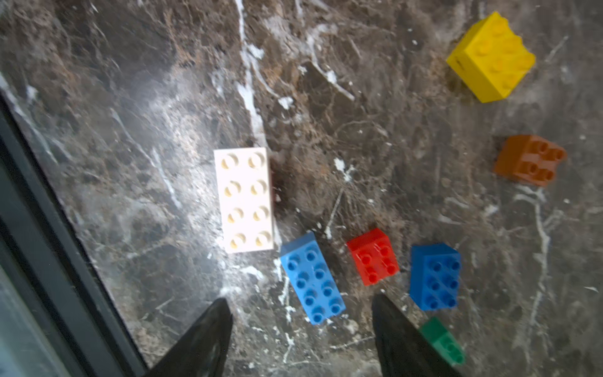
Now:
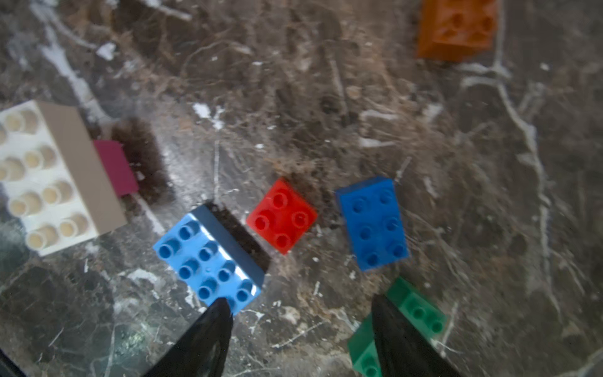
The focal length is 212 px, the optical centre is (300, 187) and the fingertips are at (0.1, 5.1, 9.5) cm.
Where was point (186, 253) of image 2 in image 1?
[305, 268]
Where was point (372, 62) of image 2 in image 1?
[463, 166]
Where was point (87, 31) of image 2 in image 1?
[276, 84]
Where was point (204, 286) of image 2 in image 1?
[311, 297]
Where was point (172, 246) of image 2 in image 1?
[297, 262]
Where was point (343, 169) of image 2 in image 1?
[421, 232]
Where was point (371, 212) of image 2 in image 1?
[443, 272]
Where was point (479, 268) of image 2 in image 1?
[487, 322]
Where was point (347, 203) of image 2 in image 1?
[426, 261]
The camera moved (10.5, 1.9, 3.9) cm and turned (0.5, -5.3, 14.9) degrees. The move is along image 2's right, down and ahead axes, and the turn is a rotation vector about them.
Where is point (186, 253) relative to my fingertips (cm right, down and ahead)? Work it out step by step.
Same point in image 1: (305, 268)
Lens distortion: small
Without the rotation = (305, 268) rotated by (-0.5, 5.3, -14.9) degrees = (346, 264)
Disparity in x = 346 - 186 = 160 px
Pixels from centre = 346 - 300 = 46 px
Depth = (focal length * move right - pixels from centre * move ahead) / disparity = (212 * 10.5 - 46 * 3.9) / 160 = (2226 - 179.4) / 160 = 2046.6 / 160 = 12.8 cm
Right of the camera ~ -6.9 cm
Down from the camera ~ 3.7 cm
Offset = (right, down, depth) - fingertips = (-6.9, 3.7, 12.8) - (0.1, 5.1, 9.5) = (-7.0, -1.4, 3.3) cm
Between the fingers? no
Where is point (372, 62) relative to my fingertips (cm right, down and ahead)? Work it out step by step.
Same point in image 1: (463, 166)
Lens distortion: small
Without the rotation = (463, 166) rotated by (-0.5, 5.3, -14.9) degrees = (484, 119)
Disparity in x = 484 - 372 = 112 px
Pixels from centre = 484 - 300 = 184 px
Depth = (focal length * move right - pixels from centre * move ahead) / disparity = (212 * 10.5 - 184 * 3.9) / 112 = (2226 - 717.6) / 112 = 1508.4 / 112 = 13.5 cm
Right of the camera ~ 4.6 cm
Down from the camera ~ -7.4 cm
Offset = (right, down, depth) - fingertips = (4.6, -7.4, 13.5) - (0.1, 5.1, 9.5) = (4.5, -12.5, 4.0) cm
Between the fingers? no
